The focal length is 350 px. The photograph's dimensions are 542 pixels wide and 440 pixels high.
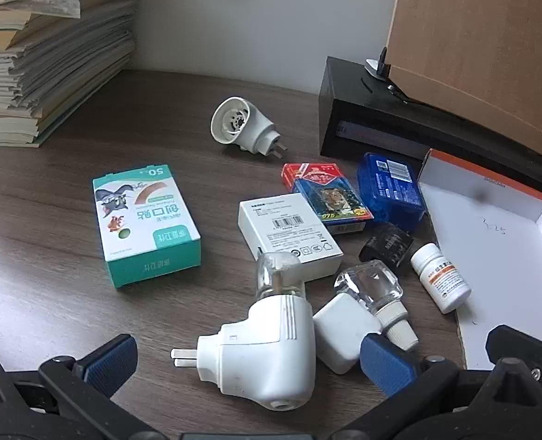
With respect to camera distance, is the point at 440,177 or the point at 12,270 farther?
the point at 440,177

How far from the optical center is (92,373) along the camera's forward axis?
91 mm

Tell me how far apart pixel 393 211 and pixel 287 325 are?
0.19 metres

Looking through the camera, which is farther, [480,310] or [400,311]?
[480,310]

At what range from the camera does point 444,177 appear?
39.9 centimetres

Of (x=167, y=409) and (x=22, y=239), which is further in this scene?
(x=22, y=239)

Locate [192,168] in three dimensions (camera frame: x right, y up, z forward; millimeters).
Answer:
(-81, 54, 354)

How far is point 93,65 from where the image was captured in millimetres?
418

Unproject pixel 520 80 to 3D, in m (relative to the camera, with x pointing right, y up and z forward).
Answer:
(0.358, 0.210, 0.373)

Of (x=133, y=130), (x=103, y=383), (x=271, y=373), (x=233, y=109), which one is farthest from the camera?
(x=133, y=130)

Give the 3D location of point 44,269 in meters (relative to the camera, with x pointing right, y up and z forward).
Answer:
(-0.180, -0.036, 0.233)

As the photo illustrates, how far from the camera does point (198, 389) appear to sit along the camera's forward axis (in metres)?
0.19

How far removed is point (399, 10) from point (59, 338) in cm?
49.3

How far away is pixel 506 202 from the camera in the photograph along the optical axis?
0.40 meters

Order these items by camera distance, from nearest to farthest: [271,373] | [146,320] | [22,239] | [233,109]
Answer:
[271,373]
[146,320]
[22,239]
[233,109]

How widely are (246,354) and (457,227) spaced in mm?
300

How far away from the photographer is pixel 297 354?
169 mm

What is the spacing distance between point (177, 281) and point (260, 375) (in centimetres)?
11.0

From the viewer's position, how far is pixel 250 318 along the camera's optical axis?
0.19 m

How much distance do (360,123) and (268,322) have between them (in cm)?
34.0

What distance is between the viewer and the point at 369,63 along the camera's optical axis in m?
0.46

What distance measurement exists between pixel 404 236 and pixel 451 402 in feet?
0.75

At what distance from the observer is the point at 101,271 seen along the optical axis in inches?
9.57
